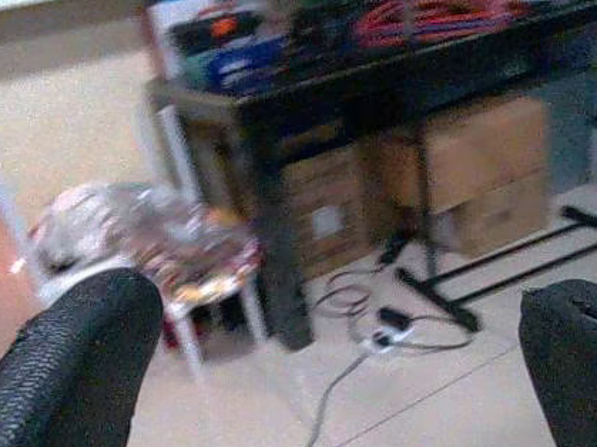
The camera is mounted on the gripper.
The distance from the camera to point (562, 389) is 89 millimeters.
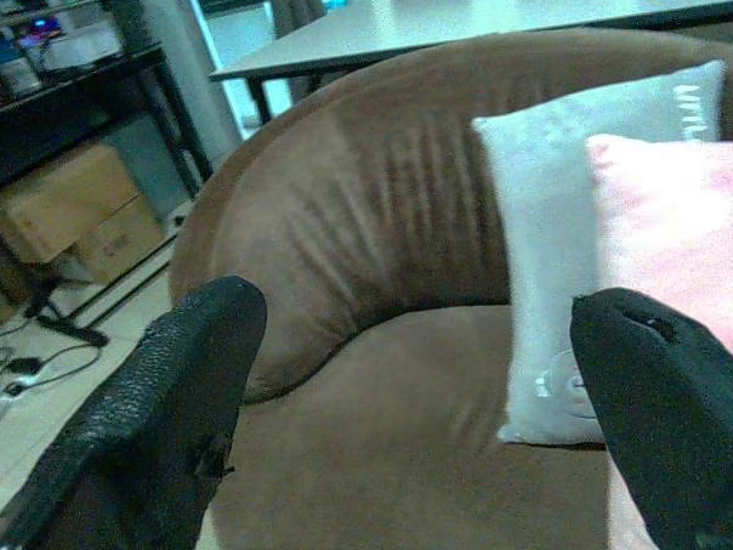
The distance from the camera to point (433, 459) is 560 millimeters.
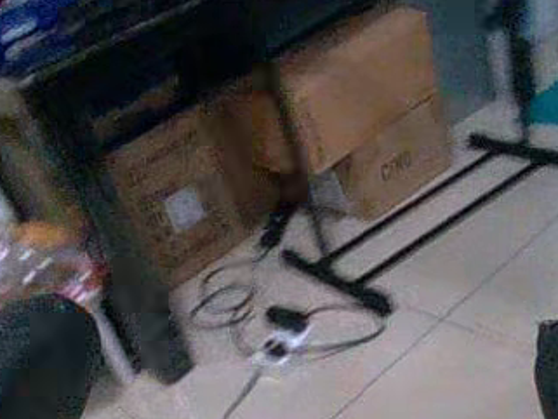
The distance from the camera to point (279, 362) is 1376 millimeters.
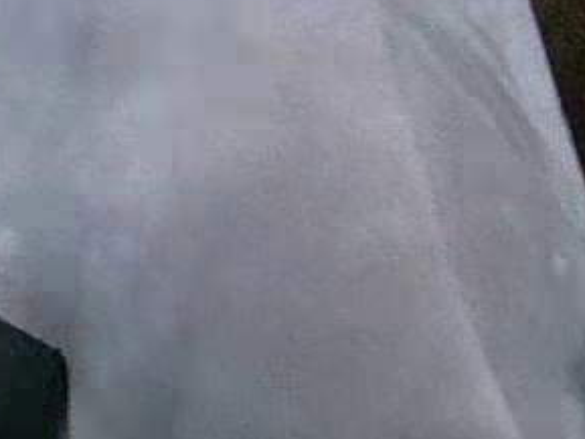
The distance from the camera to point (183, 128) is 89 millimeters.
